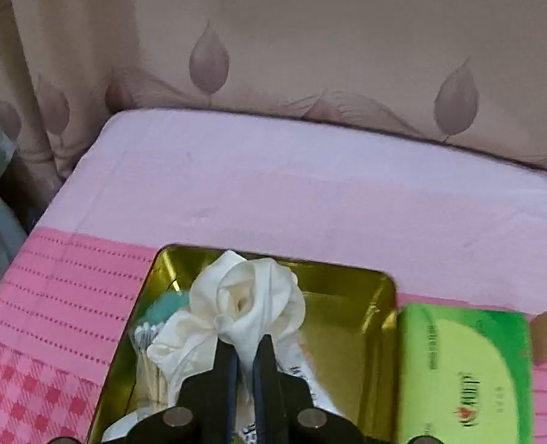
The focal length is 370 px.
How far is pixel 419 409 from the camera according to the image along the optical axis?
175 millimetres

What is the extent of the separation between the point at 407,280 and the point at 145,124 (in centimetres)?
35.7

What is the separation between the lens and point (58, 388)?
0.763 ft

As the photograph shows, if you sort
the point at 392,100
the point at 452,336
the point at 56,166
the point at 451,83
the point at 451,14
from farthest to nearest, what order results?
1. the point at 56,166
2. the point at 392,100
3. the point at 451,83
4. the point at 451,14
5. the point at 452,336

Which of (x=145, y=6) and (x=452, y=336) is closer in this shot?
(x=452, y=336)

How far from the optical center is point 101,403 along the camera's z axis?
0.187 metres

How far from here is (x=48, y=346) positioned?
0.254 m

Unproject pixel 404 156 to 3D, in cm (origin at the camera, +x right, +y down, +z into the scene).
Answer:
(14.8, -7.5, 39.9)

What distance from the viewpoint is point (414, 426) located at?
17.0 centimetres

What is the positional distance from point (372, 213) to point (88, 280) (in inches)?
10.58

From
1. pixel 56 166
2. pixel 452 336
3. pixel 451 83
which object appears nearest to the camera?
pixel 452 336

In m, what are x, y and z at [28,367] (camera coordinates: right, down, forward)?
(-0.200, 0.118, 0.239)

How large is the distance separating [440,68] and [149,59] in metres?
0.342

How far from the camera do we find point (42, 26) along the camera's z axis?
0.303m

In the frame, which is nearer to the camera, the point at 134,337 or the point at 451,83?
the point at 134,337

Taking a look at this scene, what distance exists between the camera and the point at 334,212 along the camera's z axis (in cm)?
34.7

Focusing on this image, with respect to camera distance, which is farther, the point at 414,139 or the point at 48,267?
the point at 414,139

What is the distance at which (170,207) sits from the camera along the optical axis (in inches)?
13.89

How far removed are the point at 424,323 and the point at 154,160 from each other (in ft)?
1.056

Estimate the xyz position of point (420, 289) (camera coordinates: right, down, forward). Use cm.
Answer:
(12.5, 5.5, 29.4)

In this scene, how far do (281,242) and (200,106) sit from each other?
0.235 meters

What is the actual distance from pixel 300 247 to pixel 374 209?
85 mm

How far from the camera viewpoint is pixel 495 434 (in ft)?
0.519
